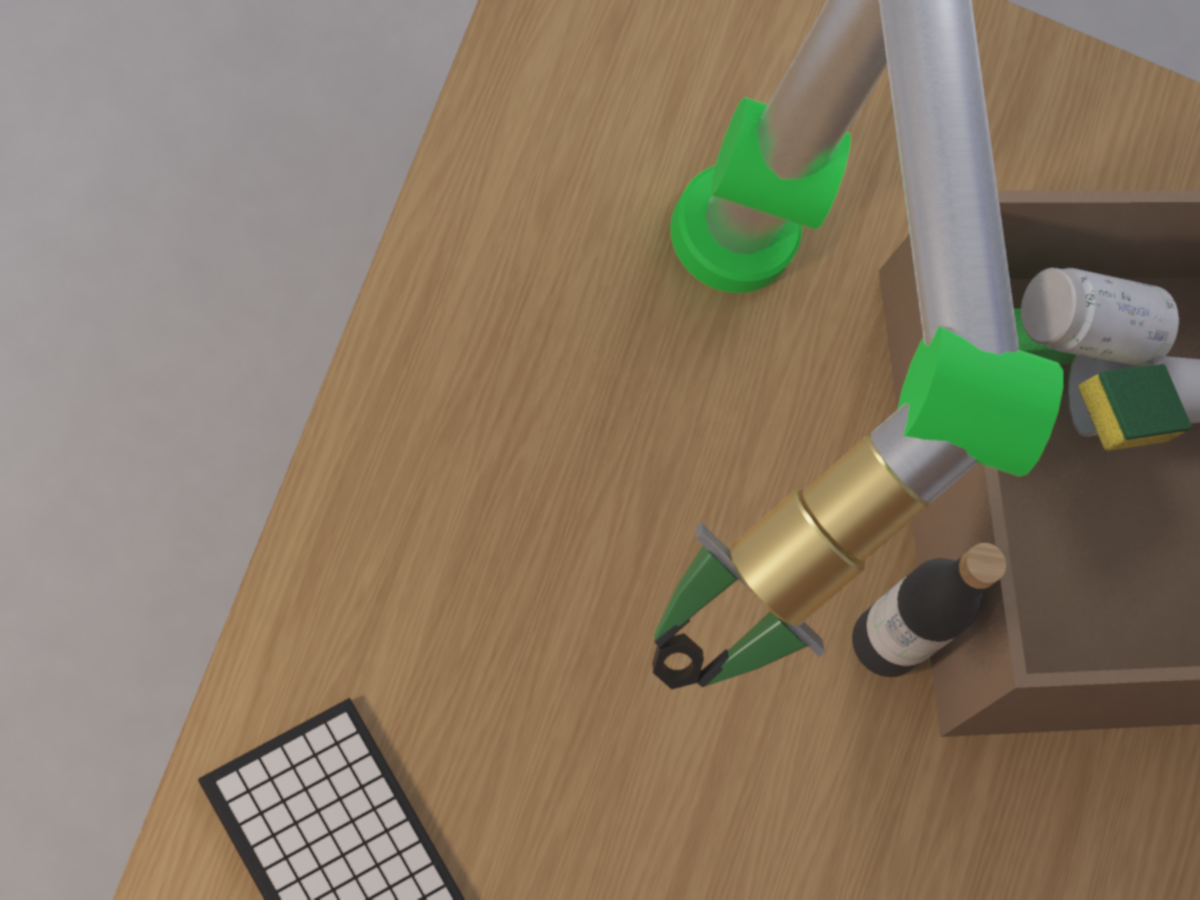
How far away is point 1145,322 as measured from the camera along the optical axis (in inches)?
89.14

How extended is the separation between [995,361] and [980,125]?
16.5 centimetres

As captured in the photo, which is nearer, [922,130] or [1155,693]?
[922,130]

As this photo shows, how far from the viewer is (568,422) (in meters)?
2.273

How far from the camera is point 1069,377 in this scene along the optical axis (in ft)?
7.777

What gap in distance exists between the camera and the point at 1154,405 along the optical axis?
2.264m

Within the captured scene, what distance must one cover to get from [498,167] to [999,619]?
0.564 m

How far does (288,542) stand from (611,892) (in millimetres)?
367

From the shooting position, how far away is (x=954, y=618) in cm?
212.1

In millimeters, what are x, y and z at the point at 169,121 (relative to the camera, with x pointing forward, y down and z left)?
(2952, -343, 449)

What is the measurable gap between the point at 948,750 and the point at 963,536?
0.597 ft

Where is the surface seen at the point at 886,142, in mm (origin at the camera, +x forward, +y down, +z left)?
(2417, -263, -245)

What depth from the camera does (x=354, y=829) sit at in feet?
6.940

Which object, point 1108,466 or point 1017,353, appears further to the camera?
point 1108,466

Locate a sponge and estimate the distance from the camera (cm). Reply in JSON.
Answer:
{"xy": [1134, 406], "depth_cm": 224.5}

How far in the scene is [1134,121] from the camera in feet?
8.131

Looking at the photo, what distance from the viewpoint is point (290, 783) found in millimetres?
2116

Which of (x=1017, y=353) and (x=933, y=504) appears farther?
(x=933, y=504)

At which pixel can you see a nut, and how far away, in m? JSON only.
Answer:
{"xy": [681, 675], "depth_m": 1.974}
